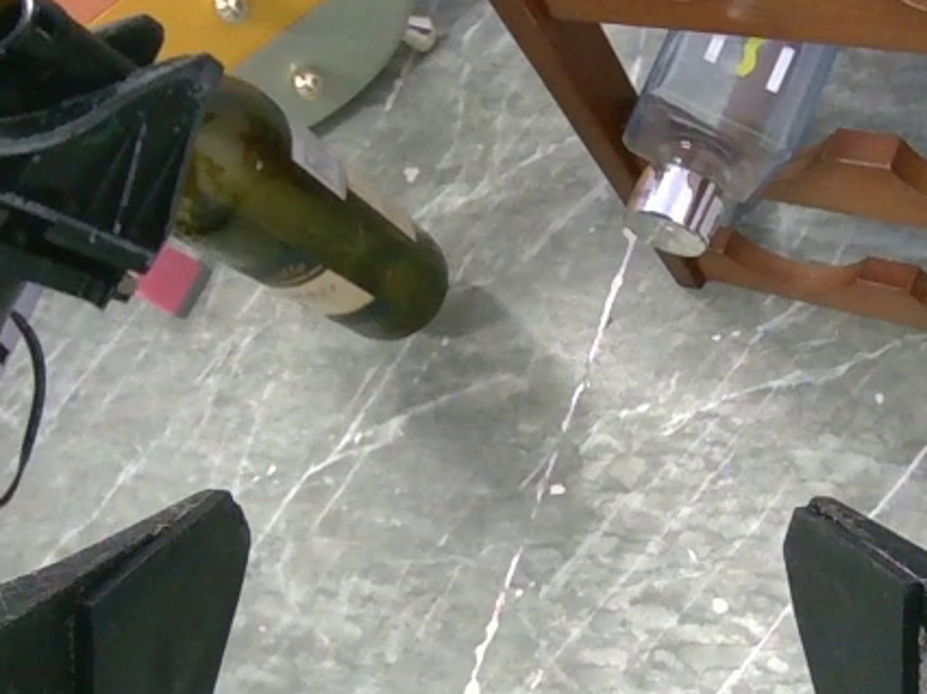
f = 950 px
Query: In a frame centered on the blue bottle located at (727,101) with image x pointing right, is the x coordinate of the green bottle located at (273,212) negative or positive?
Result: negative
Query: If the image were cropped to keep only x < width / 2, would the blue bottle located at (727,101) be cut out?
Result: yes
